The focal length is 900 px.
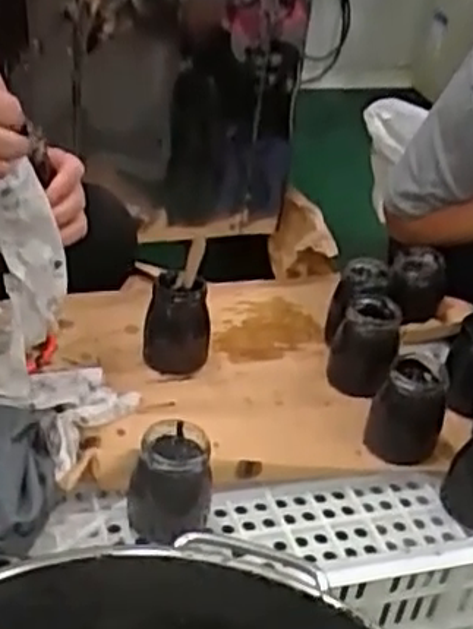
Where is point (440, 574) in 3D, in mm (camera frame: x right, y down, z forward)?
(178, 227, 776)

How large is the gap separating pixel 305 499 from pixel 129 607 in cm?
22.6

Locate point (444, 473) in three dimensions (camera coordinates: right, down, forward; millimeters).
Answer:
(189, 145, 820)

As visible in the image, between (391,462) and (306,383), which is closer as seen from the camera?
(391,462)

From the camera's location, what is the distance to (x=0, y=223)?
699 mm

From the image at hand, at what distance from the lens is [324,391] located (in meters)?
0.91

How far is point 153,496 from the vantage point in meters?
0.72

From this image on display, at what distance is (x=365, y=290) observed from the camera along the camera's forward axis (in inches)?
37.27

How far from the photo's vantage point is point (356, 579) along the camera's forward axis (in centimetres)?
72.7

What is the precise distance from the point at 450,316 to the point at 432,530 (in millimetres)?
308

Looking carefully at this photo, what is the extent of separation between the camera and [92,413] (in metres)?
0.81

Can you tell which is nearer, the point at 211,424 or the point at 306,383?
the point at 211,424

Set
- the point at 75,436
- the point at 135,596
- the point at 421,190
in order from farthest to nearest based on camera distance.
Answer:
the point at 421,190 > the point at 75,436 > the point at 135,596

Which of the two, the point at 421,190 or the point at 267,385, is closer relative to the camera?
the point at 267,385

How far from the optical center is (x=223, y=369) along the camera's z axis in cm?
92.7

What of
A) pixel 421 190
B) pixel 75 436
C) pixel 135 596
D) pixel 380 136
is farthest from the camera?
pixel 380 136

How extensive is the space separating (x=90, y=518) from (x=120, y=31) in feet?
2.74

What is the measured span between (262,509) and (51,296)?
0.26 m

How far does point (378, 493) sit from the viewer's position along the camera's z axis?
2.672 feet

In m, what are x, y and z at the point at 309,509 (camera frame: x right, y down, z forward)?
(0.065, 0.174, 0.790)

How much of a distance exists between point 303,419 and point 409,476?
119 mm

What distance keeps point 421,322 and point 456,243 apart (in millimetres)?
119

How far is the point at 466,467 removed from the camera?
0.78 m
